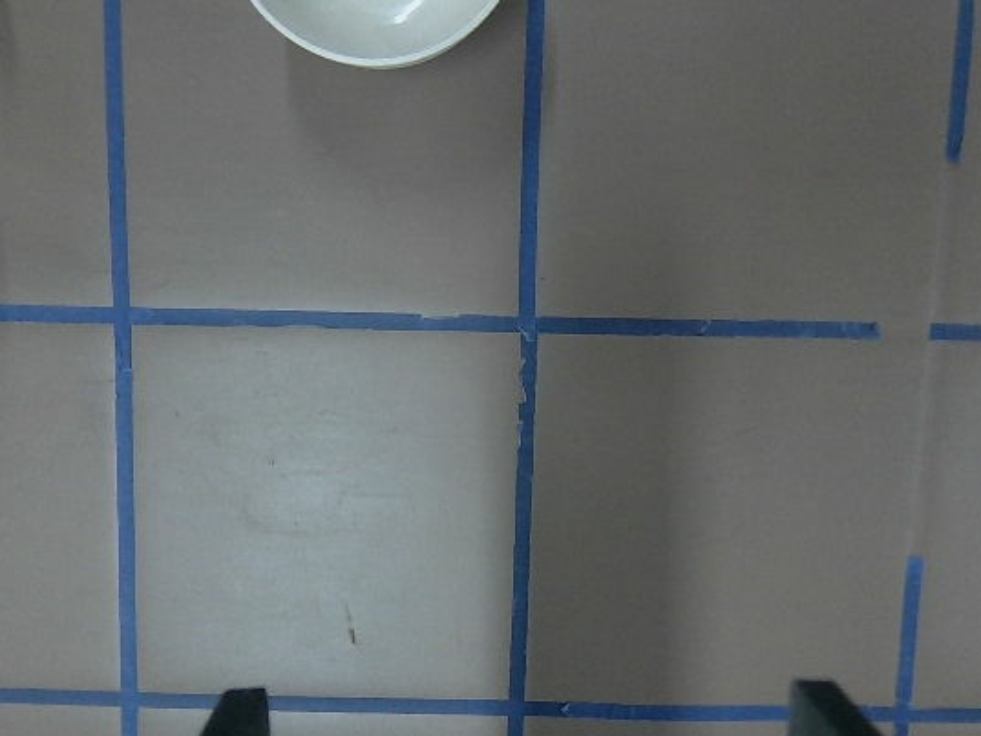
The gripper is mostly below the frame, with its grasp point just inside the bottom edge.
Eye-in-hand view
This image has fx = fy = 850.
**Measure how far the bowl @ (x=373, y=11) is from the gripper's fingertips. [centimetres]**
The gap is 42.3cm.

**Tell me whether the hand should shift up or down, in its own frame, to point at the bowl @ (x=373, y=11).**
You'd move up.

